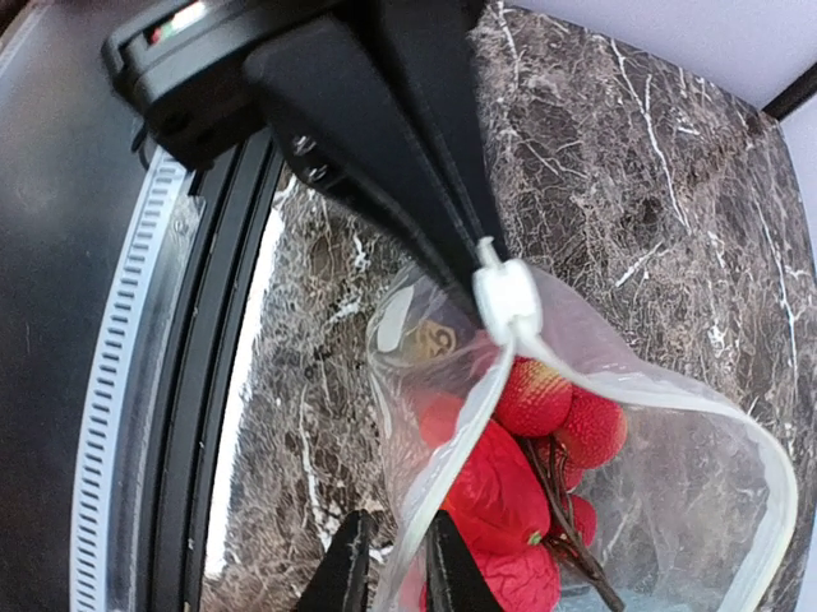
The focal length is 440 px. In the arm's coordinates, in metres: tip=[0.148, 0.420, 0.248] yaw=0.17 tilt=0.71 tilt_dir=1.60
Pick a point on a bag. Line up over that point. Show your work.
Bag: at (696, 497)
Spot straight below the gripper: (362, 453)
Gap right in the image: about 0.323 m
Gap up in the image: about -0.073 m
Image right, in the arm's axes = (cos(yaw), sin(yaw)) = (cos(0.17), sin(0.17)) = (0.986, 0.169)
Image up, in the arm's axes = (-sin(yaw), cos(yaw)) = (-0.169, 0.986)
Move = gap right * image right + gap up * image up = 0.323 * (0.986, 0.169) + (-0.073) * (-0.169, 0.986) = (0.331, -0.017) m
Target = tip + move = (0.148, 0.420) + (0.331, -0.017) = (0.479, 0.403) m
Length of the move = sqrt(0.331^2 + (-0.017)^2) = 0.331 m
Lined up before the move (within 0.02 m)? 0.331 >= 0.02, so no
